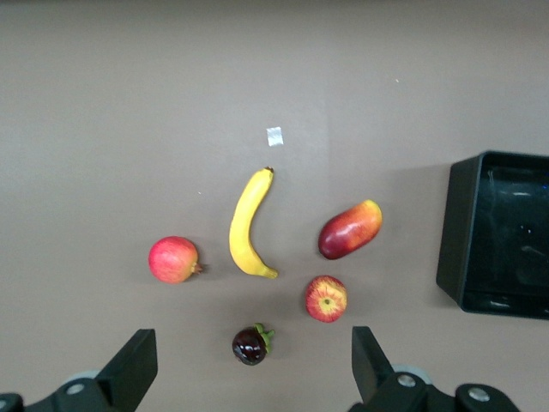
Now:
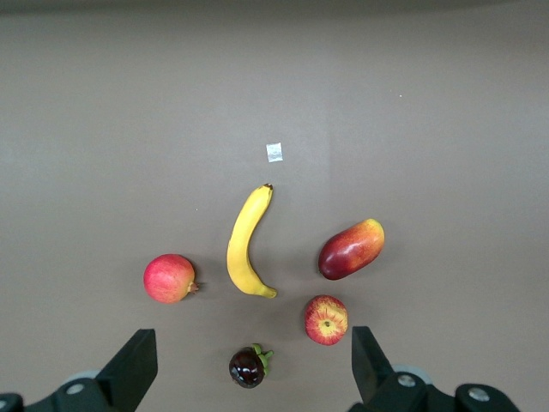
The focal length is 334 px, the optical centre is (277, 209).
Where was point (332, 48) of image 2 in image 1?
[330, 33]
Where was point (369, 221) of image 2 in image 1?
[367, 202]
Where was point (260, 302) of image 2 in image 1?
[262, 282]
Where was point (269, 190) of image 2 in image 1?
[270, 173]
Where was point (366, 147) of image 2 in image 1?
[364, 130]
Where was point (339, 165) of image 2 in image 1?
[337, 148]
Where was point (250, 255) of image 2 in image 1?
[251, 236]
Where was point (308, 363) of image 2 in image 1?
[308, 340]
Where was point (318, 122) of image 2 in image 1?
[317, 106]
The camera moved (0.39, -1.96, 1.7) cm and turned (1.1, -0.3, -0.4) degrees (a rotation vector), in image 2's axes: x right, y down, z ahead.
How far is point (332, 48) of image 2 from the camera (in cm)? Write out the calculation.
Same point in image 1: (330, 33)
Lens distortion: small
Corrected for the turn = (330, 33) rotated by (-1.1, 0.3, 0.4) degrees = (332, 41)
Shift in y = 41 - 48 = -7 px, too small to triangulate
Depth by eye: about 54.3 cm
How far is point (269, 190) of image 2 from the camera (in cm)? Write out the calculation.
Same point in image 1: (270, 173)
Lens distortion: small
Corrected for the turn = (270, 173) rotated by (-1.1, 0.3, 0.4) degrees = (272, 179)
Shift in y = 179 - 190 = -11 px
Pixels from centre = 179 - 209 = -30 px
Depth = (focal length * move down - pixels from centre * move ahead) / shift = (334 * (-1.96) - (-30) * 1.7) / (-11) = (-654.64 - (-51)) / (-11) = -603.64 / (-11) = 54.9 cm
